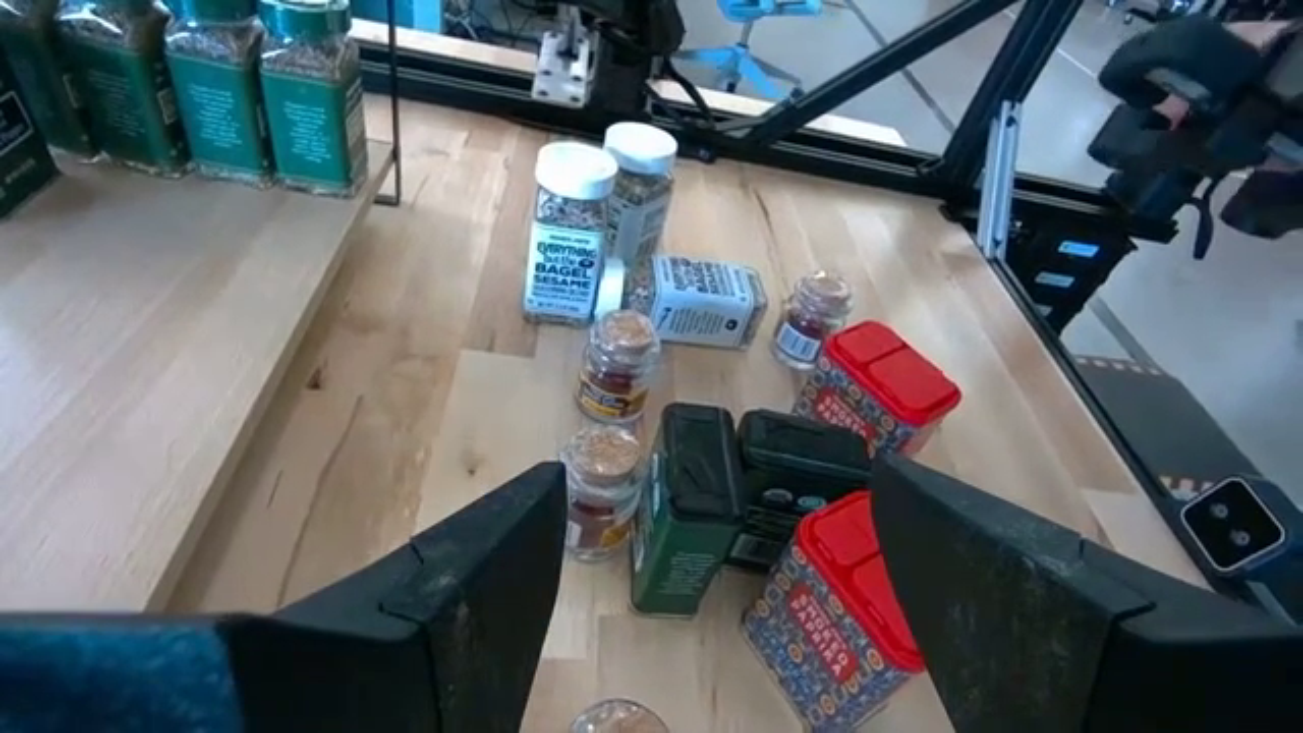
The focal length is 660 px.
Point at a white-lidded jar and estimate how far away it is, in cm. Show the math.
Location: (640, 143)
Edges: (640, 123), (640, 259)
Size in pixels = 259 − 123 = 136 px
True size ≈ 8.5 cm
Depth = focal length × true size ÷ size in pixels = 660 × 8.5 ÷ 136 = 41.2 cm
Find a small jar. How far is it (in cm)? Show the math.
Location: (817, 308)
Edges: (783, 363), (838, 275)
Size in pixels = √((838 − 783)² + (363 − 275)²) = 104 px
True size ≈ 6.8 cm
Depth = focal length × true size ÷ size in pixels = 660 × 6.8 ÷ 104 = 43.2 cm
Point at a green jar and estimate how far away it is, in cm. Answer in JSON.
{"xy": [310, 64], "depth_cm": 34.7}
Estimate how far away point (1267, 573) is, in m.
0.365
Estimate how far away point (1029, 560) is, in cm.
6.8
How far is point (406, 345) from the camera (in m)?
0.387
